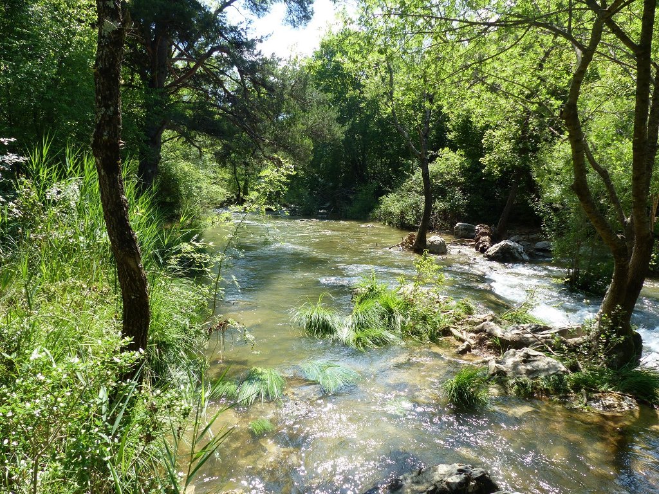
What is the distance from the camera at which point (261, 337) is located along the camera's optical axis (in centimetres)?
588

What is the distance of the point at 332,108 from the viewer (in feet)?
106

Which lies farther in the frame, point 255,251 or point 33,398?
point 255,251

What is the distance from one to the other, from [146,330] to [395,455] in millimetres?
2394

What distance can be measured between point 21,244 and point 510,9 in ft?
20.6

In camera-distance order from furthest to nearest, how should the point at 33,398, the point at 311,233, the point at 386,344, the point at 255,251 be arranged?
the point at 311,233
the point at 255,251
the point at 386,344
the point at 33,398

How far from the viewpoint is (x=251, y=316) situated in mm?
6758

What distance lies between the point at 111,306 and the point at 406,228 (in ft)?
65.2

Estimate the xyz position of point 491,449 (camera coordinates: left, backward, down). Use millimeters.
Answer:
(-1494, -3467, 1868)

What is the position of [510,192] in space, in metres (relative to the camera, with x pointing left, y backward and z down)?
(-7.82, -16.22, -2.35)

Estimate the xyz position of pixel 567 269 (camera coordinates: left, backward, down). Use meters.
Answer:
(-6.24, -9.83, 0.58)

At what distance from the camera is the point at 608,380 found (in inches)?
180

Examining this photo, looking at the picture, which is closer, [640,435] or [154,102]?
[640,435]

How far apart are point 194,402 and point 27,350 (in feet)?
5.80

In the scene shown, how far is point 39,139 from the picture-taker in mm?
6730

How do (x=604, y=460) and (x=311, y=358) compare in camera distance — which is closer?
(x=604, y=460)

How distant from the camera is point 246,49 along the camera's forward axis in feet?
41.5

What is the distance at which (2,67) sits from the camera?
5938 mm

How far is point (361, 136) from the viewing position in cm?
3338

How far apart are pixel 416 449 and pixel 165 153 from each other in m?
18.3

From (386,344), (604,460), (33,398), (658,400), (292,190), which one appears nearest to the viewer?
(33,398)

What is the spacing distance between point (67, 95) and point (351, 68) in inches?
214

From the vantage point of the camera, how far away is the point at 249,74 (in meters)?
13.1
